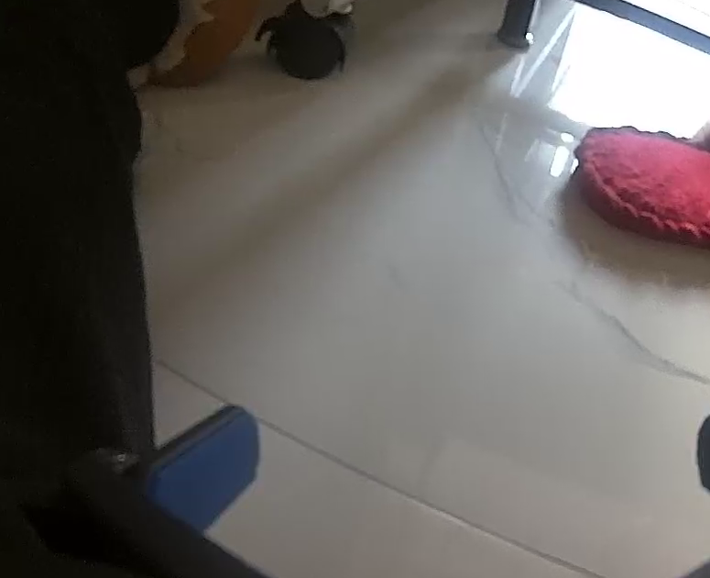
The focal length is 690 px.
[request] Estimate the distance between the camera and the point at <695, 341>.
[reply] 27.4 cm
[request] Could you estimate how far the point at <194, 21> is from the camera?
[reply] 34.3 cm
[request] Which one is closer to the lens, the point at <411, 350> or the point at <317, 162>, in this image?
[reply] The point at <411, 350>
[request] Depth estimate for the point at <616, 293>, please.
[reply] 29.1 cm
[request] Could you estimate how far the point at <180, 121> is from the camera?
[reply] 35.0 cm
